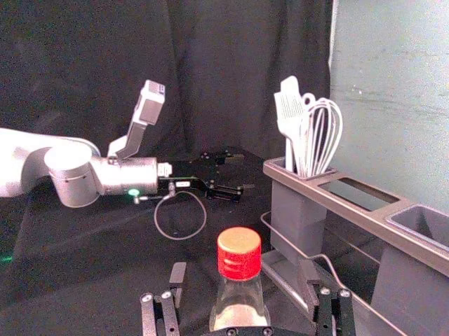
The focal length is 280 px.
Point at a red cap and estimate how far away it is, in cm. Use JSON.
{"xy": [239, 243], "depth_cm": 18.1}
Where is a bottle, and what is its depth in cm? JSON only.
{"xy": [239, 307], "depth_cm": 18.3}
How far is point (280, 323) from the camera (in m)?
0.316
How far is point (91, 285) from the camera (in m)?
0.383
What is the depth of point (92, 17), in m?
0.680
